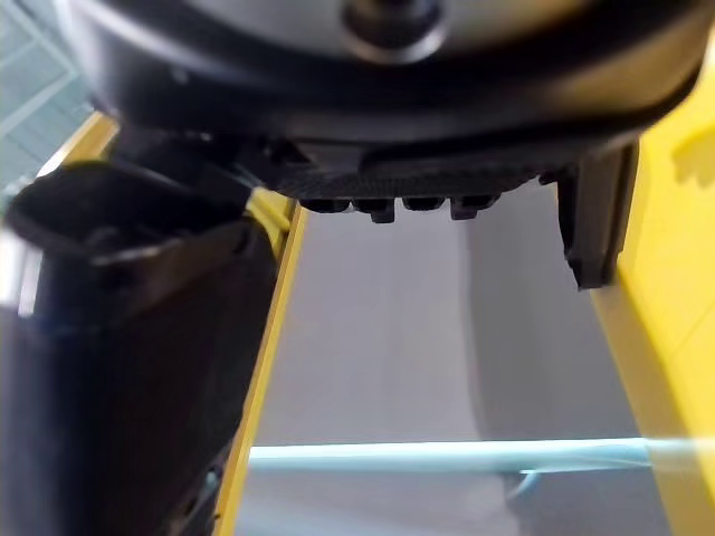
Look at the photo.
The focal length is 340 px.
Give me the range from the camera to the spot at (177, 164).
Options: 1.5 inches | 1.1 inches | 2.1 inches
2.1 inches
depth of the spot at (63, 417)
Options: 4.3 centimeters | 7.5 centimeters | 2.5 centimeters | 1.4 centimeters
4.3 centimeters
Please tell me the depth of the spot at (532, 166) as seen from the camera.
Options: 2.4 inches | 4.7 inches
2.4 inches
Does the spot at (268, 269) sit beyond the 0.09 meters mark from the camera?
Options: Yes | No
No
